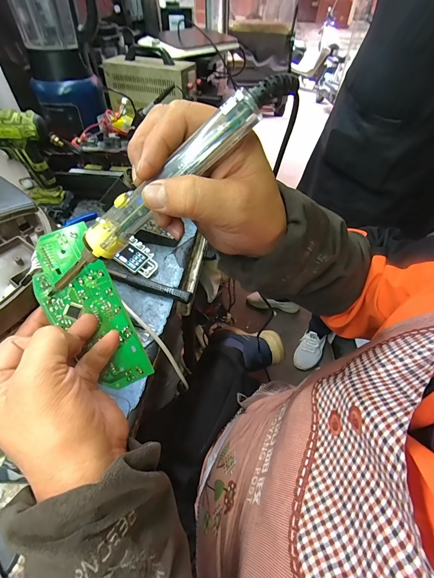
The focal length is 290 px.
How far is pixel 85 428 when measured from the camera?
18.5 cm

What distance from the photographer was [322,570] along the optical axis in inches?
6.61

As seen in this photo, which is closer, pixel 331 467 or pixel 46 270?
pixel 331 467

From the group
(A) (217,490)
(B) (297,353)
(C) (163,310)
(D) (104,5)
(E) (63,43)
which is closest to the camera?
(A) (217,490)

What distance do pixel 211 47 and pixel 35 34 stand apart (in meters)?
0.732

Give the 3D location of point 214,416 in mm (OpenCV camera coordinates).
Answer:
(-6, 262, 600)

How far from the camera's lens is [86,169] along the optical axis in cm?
73.4

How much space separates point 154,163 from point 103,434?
180 mm

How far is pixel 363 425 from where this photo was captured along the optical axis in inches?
7.16

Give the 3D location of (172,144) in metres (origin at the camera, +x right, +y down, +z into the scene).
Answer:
(-0.028, -0.091, 0.184)

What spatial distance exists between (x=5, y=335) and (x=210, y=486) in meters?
0.298

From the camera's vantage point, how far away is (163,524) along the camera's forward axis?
0.195 meters

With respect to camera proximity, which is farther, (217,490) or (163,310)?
(163,310)

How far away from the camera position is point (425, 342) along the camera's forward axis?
0.225 meters

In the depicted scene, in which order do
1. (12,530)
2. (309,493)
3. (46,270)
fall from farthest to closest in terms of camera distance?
(46,270) > (309,493) > (12,530)

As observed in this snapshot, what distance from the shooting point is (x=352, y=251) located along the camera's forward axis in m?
0.323

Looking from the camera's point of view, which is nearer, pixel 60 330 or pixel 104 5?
pixel 60 330

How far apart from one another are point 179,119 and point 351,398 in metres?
0.216

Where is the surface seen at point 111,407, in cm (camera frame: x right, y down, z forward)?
(-8.3, 9.3, 23.0)

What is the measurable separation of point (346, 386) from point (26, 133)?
68.1 centimetres

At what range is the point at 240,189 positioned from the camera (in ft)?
0.617

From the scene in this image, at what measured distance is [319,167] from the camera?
31.09 inches

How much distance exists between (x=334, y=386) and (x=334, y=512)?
0.082m
